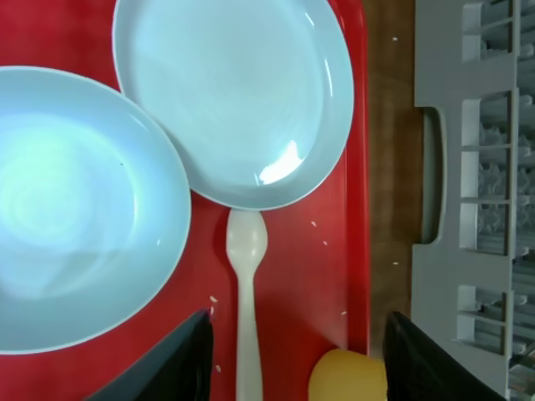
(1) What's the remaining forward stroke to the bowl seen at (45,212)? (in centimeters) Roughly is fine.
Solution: 9 cm
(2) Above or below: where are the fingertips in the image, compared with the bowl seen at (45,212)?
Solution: below
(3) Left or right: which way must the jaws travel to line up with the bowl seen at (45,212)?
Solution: left
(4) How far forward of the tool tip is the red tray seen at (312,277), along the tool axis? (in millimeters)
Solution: 178 mm
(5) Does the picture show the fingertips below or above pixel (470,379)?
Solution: above
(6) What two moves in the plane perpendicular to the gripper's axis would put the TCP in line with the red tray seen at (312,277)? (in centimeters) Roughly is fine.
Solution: 1 cm to the right, then 12 cm down
